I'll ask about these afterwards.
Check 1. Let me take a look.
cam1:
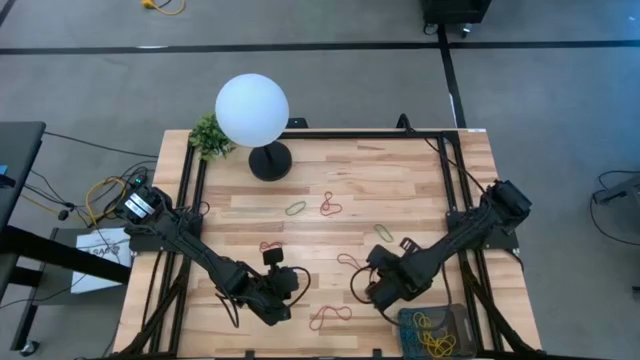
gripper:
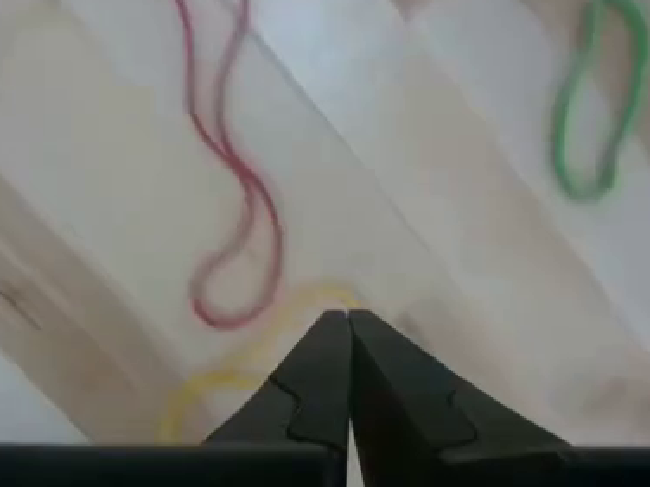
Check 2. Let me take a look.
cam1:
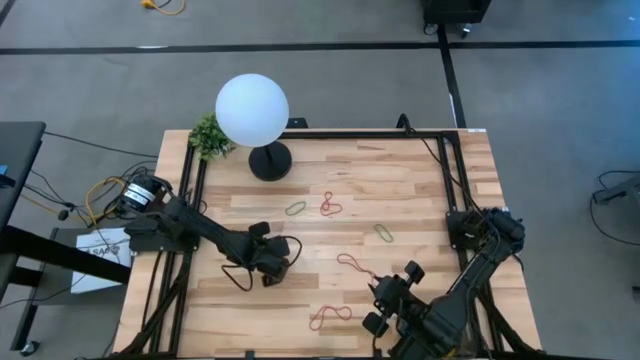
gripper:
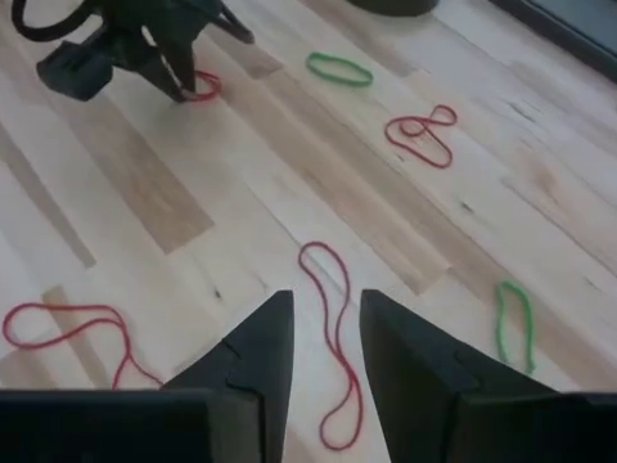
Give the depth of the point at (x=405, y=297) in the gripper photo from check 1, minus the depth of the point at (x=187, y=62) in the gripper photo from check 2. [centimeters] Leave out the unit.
-16.5
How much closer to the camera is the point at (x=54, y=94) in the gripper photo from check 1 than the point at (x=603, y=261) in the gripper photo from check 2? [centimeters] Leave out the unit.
19.9
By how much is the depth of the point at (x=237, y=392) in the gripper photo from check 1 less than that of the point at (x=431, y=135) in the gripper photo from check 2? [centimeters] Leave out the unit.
22.4
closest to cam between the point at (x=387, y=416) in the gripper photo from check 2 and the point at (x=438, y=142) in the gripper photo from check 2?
point at (x=387, y=416) in the gripper photo from check 2
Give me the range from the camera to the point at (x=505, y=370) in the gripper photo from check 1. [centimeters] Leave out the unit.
21.7
